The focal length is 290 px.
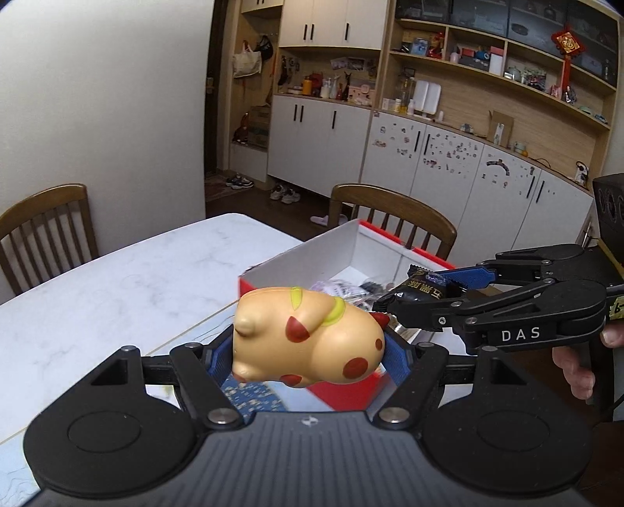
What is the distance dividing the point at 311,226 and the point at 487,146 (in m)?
1.476

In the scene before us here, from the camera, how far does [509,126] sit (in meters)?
1.468

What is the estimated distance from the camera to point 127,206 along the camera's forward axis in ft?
3.534

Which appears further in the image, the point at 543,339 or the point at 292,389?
the point at 292,389

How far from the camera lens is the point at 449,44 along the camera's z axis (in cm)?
140.7

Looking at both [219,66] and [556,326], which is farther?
[219,66]

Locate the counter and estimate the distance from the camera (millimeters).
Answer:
(98, 296), 421 millimeters

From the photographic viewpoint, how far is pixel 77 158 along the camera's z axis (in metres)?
0.799

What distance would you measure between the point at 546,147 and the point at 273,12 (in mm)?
2655

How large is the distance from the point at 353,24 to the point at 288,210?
5.558 ft

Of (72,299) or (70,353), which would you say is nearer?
(70,353)

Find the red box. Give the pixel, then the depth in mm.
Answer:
[351, 250], 565 mm

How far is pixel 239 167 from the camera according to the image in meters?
3.017

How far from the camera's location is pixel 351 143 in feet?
6.814

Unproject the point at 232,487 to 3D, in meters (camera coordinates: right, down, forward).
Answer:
(-0.013, 0.039, 0.037)

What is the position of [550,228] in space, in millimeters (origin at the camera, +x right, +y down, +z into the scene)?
(1515, -190, 1358)

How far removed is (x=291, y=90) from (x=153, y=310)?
2580mm

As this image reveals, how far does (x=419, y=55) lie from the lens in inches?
62.57

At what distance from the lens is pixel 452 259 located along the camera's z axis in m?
1.909
